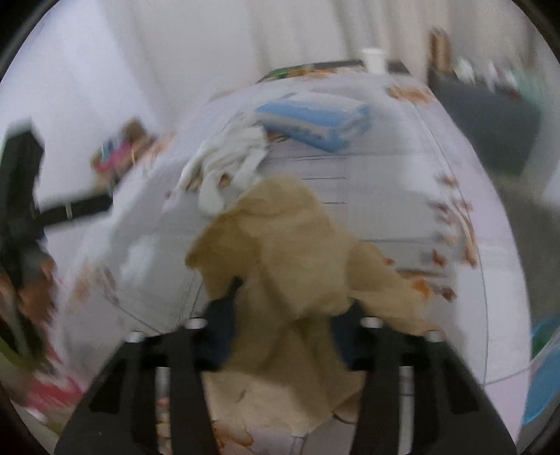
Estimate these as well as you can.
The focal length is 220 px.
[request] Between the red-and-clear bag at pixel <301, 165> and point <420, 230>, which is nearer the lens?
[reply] not in this picture
